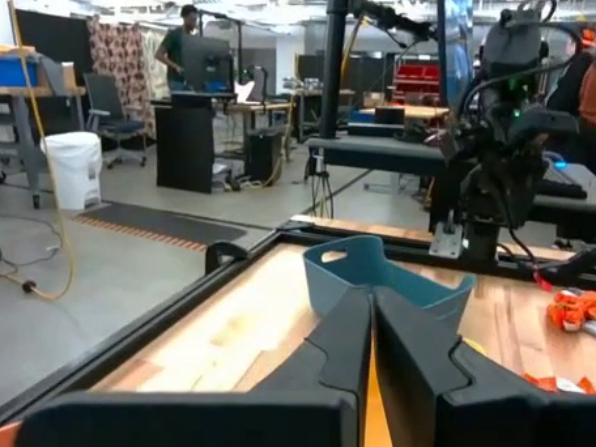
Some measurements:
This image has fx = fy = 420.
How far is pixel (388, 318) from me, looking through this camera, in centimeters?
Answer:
9
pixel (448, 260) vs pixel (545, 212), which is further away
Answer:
pixel (545, 212)
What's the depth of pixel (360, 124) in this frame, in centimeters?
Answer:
128
